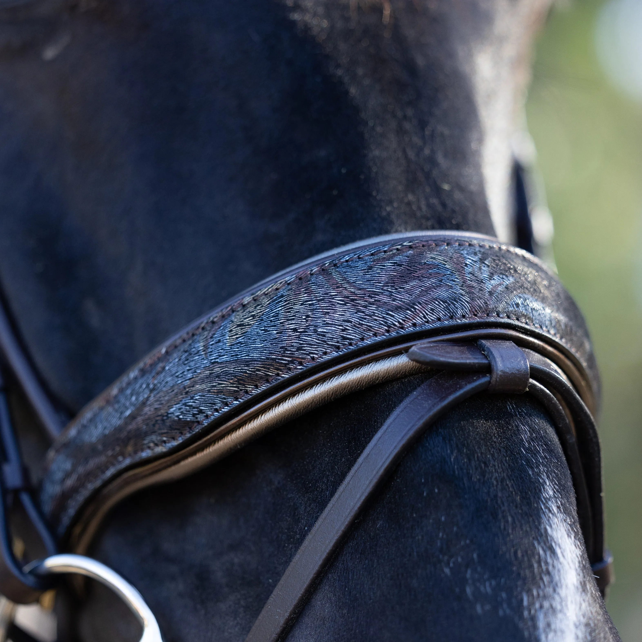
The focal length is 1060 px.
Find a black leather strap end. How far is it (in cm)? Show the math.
Location: (450, 356)
Edge pixels: (408, 351), (488, 361)
Size in pixels = sqrt((488 - 408)^2 + (361 - 351)^2) = 81 px
Actual size: about 2.6 cm
Depth = focal length * actual size / size in pixels = 1060 * 2.6 / 81 = 34.0 cm
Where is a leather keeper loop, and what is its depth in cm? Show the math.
Location: (506, 366)
Edge pixels: (490, 339), (520, 393)
Size in pixels = sqrt((520 - 490)^2 + (393 - 339)^2) = 62 px
Actual size: about 2.0 cm
Depth = focal length * actual size / size in pixels = 1060 * 2.0 / 62 = 34.2 cm
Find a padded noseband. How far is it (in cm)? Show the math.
Location: (326, 363)
Edge pixels: (49, 459), (580, 316)
Size in pixels = sqrt((580 - 49)^2 + (459 - 316)^2) = 550 px
Actual size: about 19.1 cm
Depth = focal length * actual size / size in pixels = 1060 * 19.1 / 550 = 36.8 cm
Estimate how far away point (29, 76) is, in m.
0.440
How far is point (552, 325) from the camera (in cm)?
37.5
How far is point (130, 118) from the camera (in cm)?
42.1
